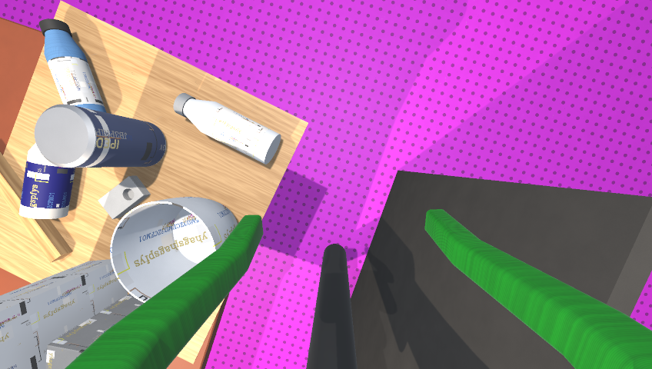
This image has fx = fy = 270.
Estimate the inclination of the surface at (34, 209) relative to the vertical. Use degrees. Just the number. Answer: 68
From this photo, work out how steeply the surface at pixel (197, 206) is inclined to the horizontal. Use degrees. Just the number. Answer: 89
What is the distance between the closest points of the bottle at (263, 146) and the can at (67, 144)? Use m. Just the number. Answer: 0.042
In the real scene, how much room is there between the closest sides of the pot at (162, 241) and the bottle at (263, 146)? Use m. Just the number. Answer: 0.077
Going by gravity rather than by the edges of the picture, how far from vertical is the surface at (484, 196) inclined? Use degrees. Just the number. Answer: 0
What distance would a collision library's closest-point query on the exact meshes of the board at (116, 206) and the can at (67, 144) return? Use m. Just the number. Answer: 0.017
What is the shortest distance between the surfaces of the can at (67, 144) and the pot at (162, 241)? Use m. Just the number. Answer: 0.064
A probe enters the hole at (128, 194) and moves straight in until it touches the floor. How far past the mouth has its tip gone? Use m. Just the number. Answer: 0.010
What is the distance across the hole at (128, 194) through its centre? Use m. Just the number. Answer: 0.017
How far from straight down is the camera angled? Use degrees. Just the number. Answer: 5
